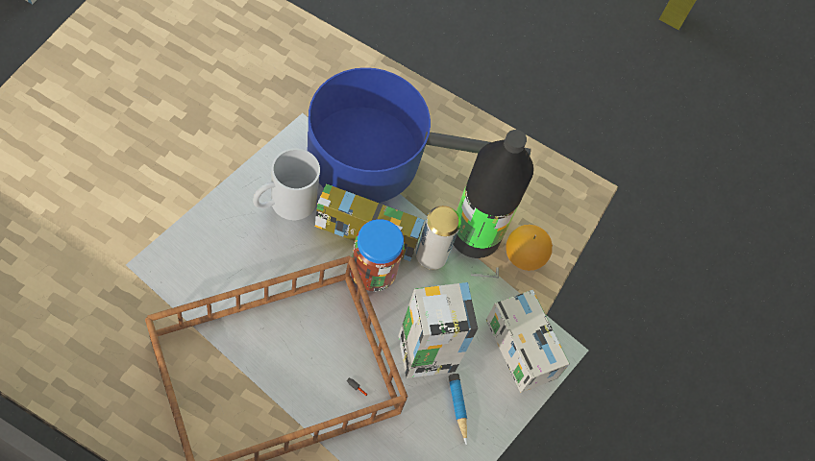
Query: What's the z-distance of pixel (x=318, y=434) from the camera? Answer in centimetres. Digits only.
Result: 155
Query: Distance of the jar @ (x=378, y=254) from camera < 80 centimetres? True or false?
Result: False.
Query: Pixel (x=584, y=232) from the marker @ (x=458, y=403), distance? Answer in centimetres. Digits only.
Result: 39
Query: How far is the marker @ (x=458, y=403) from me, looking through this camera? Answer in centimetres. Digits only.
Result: 158
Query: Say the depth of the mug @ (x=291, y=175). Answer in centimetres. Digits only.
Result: 172
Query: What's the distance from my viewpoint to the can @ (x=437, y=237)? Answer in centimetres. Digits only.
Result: 159
